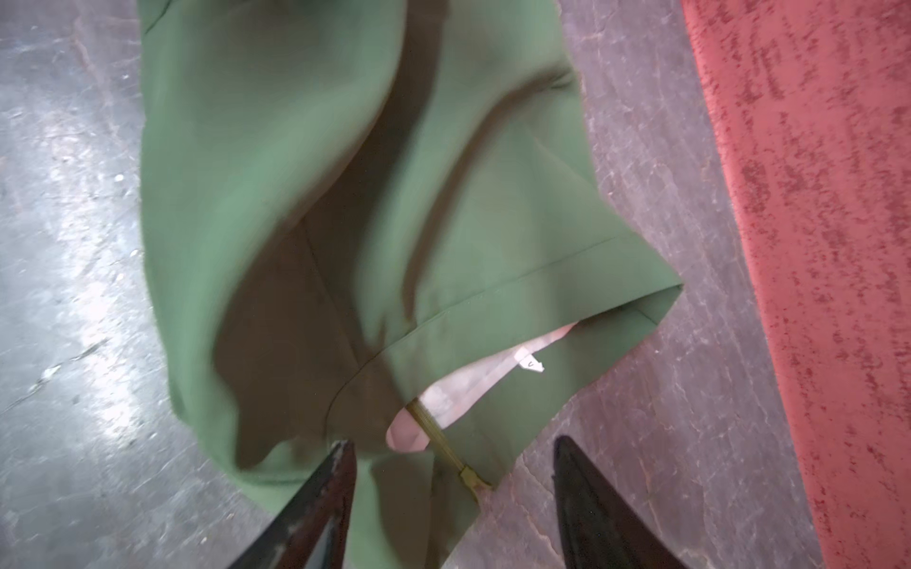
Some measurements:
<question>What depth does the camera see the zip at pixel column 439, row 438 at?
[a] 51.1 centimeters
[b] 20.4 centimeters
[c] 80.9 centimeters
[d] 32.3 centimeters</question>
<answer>b</answer>
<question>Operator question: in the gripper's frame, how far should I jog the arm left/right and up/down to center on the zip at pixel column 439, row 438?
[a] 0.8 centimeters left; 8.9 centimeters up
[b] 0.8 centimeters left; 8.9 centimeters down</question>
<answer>b</answer>
